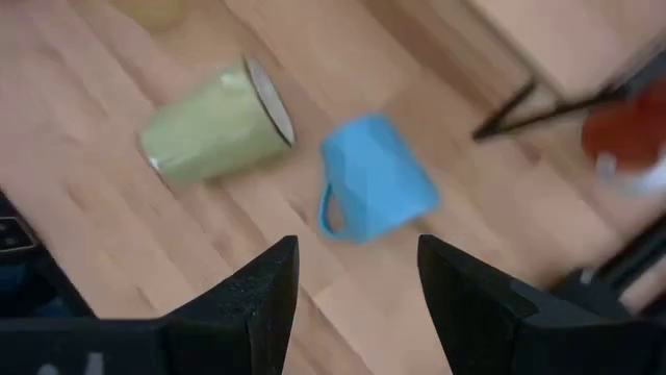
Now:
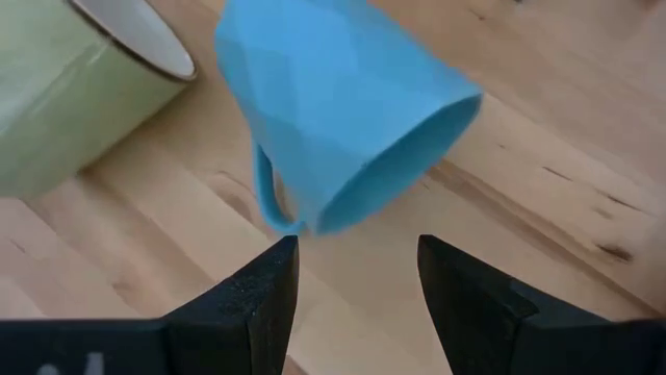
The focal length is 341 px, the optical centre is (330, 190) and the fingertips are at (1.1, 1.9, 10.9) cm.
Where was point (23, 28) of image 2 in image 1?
[233, 107]
